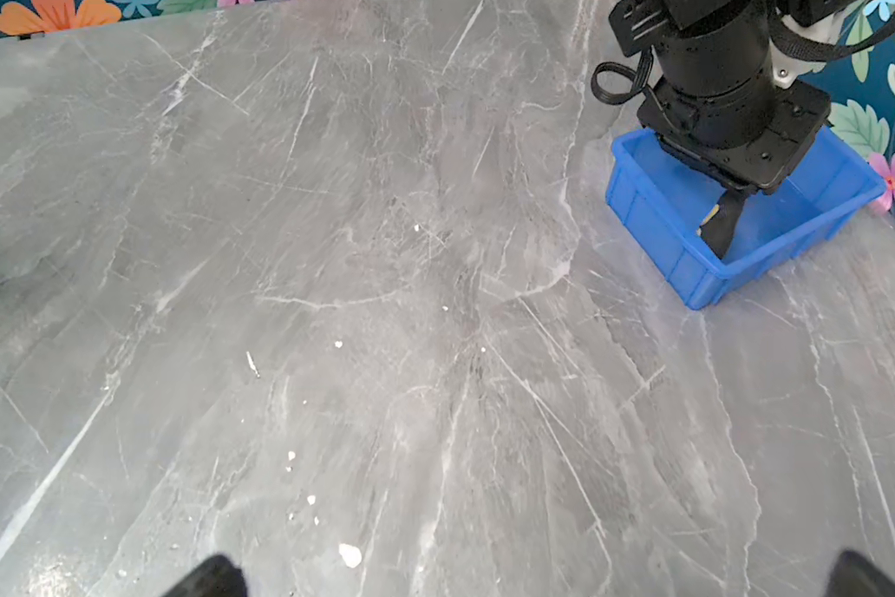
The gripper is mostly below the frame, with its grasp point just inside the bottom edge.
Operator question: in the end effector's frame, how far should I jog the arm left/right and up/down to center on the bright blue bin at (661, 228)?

To line the gripper up with the bright blue bin at (661, 228) in its own frame, it should move 11.1cm right and 9.5cm down.

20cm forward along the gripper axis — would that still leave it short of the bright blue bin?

yes

